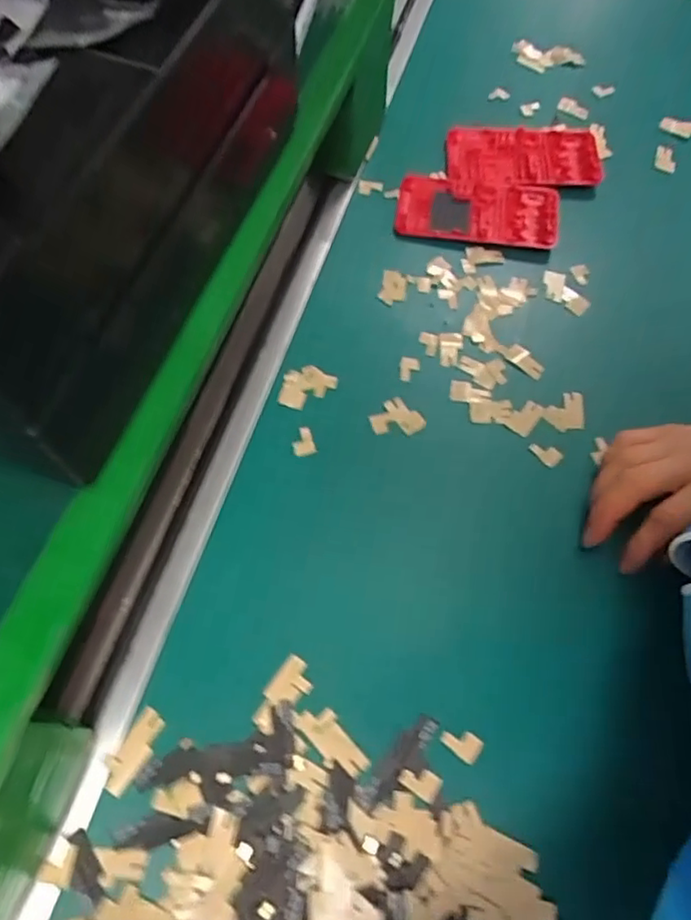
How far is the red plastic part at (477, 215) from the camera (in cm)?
47.8
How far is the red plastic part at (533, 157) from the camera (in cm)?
50.1
